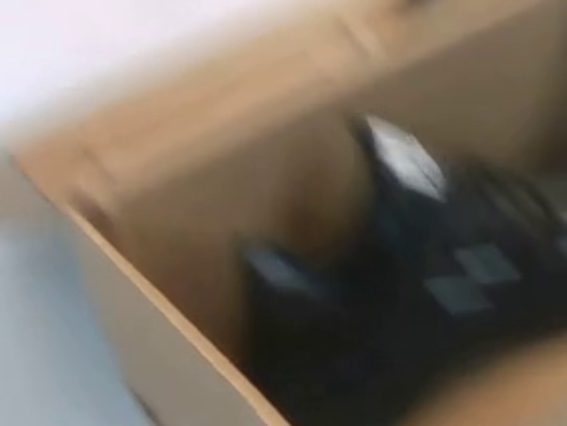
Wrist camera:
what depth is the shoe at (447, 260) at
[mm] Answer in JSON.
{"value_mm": 560}

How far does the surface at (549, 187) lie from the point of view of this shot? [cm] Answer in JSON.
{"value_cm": 62.7}

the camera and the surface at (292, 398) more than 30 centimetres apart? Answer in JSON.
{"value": true}

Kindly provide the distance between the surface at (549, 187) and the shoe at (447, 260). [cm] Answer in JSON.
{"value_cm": 9.9}

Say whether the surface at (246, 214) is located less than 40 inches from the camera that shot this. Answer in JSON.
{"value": true}

